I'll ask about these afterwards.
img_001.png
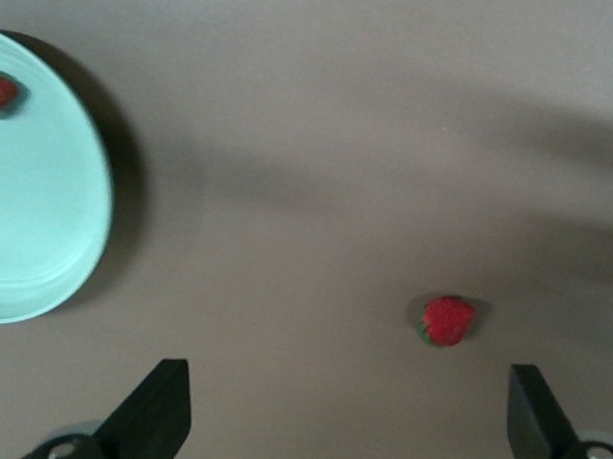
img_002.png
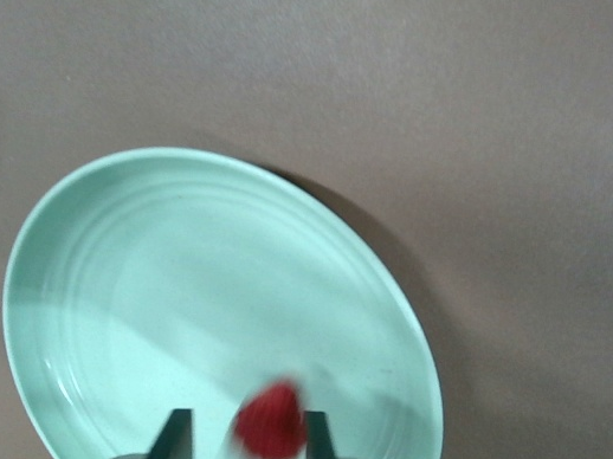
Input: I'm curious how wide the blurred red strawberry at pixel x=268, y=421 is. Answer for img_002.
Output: Approximately 28 mm
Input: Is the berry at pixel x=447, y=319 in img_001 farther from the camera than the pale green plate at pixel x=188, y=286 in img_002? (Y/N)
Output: Y
